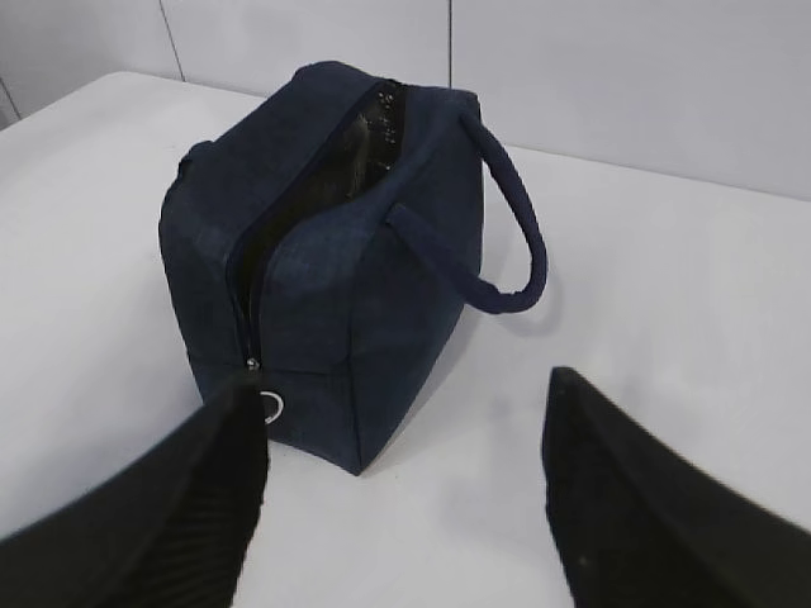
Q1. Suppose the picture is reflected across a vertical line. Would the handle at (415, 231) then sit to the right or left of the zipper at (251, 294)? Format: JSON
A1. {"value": "left"}

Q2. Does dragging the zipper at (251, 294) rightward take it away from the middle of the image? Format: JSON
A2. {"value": "no"}

